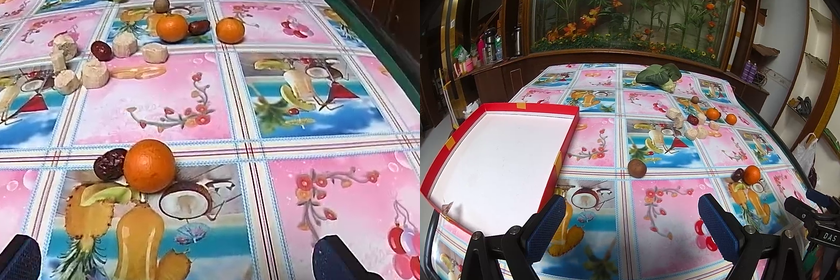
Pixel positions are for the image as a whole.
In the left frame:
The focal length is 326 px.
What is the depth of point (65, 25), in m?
0.41
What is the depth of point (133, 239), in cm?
18.9
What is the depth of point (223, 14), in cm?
40.8
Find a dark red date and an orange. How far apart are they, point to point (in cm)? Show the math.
Dark red date: pixel (110, 164), depth ≈ 21.4 cm
Orange: pixel (149, 164), depth ≈ 19.6 cm
Difference across the image ≈ 2.8 cm
Depth difference = 21.4 − 19.6 = 1.8 cm
Total distance = √(difference across the image² + depth difference²) = √(2.8² + 1.8²) = 3.3 cm
